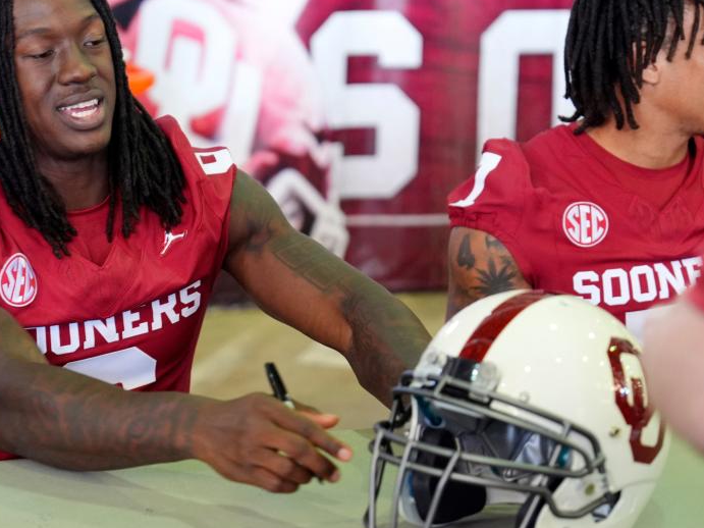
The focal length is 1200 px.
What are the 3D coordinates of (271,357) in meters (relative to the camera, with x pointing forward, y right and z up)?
(4.05, -0.27, -0.31)

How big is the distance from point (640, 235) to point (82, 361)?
3.13 ft

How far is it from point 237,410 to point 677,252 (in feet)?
3.26

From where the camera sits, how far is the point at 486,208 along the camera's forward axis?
6.70 feet

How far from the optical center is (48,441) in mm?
1497

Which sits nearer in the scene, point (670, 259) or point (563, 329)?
point (563, 329)

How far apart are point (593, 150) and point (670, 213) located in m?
0.17

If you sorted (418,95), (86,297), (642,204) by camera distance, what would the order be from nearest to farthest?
(86,297)
(642,204)
(418,95)

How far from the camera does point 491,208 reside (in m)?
2.04

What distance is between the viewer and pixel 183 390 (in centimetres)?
198

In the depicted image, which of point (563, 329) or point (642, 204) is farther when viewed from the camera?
point (642, 204)

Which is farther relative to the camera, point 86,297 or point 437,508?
point 86,297

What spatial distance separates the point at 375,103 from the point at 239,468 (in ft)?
10.9

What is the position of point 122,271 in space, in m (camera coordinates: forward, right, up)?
(1.80, -0.35, -0.01)

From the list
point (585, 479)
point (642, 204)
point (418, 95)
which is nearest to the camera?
point (585, 479)

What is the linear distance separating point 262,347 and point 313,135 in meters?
0.87

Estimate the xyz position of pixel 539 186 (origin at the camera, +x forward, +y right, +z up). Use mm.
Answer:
(2065, 321, 134)

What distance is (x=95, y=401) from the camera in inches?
59.0

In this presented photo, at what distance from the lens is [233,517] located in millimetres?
1413

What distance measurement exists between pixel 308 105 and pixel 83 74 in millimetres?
2697

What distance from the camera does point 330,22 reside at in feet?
14.7

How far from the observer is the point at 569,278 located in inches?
80.0

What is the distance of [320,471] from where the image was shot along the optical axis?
1.31m
